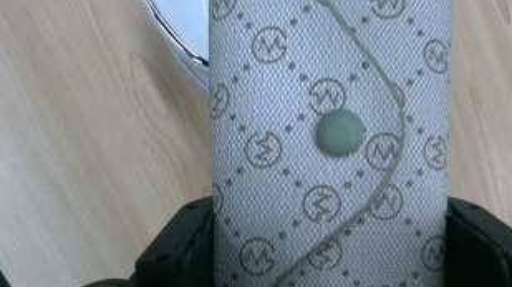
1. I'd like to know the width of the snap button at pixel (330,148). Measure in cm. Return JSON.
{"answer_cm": 1.1}
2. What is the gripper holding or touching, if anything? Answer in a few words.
A light grey patterned fabric item
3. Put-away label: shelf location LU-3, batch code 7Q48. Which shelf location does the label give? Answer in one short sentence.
The label gives shelf location LU-3.
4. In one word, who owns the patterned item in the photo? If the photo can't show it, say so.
Unknown
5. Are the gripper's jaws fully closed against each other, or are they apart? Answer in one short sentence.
The jaws are apart, with the patterned item between them.
